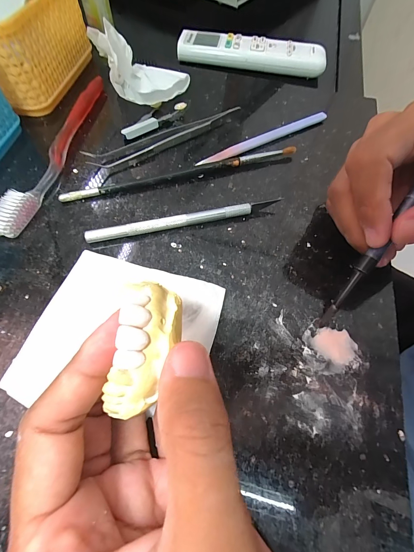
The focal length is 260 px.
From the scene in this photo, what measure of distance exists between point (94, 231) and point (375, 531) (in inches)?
8.35

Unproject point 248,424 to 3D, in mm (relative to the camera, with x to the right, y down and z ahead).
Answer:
(21, 75, 133)

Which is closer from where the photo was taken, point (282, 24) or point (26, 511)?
point (26, 511)

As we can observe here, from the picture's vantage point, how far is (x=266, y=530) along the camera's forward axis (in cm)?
11.4

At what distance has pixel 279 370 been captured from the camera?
0.145 metres

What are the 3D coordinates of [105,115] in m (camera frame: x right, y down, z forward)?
(-0.094, -0.149, 0.244)

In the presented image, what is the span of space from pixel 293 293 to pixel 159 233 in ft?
0.322

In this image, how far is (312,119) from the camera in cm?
24.6

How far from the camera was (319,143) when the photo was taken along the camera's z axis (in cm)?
23.5

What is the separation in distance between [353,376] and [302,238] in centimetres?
9.3

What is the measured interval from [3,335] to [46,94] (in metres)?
0.210

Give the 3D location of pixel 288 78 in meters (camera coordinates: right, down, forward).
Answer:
(0.099, -0.241, 0.321)

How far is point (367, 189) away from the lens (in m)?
0.134

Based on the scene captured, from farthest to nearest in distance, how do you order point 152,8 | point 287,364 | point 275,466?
1. point 152,8
2. point 287,364
3. point 275,466

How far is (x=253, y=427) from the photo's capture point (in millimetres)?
132

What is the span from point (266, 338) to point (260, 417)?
0.136ft

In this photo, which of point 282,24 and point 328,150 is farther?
point 282,24

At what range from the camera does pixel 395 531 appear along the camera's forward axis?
115mm

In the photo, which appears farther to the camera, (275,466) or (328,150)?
(328,150)

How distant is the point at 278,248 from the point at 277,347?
68 mm

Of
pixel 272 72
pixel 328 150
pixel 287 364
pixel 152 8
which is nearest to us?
pixel 287 364

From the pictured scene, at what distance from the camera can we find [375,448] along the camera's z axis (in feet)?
0.425

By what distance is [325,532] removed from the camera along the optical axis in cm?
11.5
